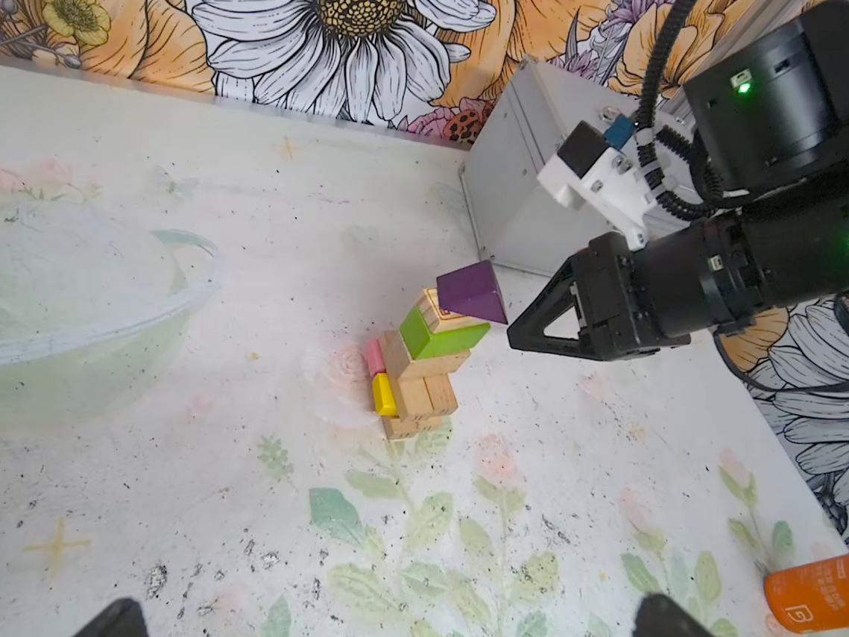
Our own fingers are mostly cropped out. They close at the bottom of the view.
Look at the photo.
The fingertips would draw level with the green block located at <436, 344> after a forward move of 275 mm.
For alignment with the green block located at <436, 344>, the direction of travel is right.
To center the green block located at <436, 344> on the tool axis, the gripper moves 36 mm to the right and 83 mm down.
